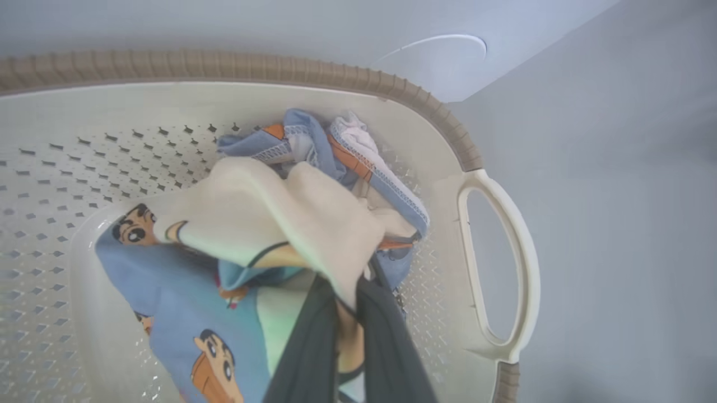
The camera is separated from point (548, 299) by 0.369 metres.
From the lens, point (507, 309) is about 0.343 metres away.
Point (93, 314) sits 0.189 metres from the camera.
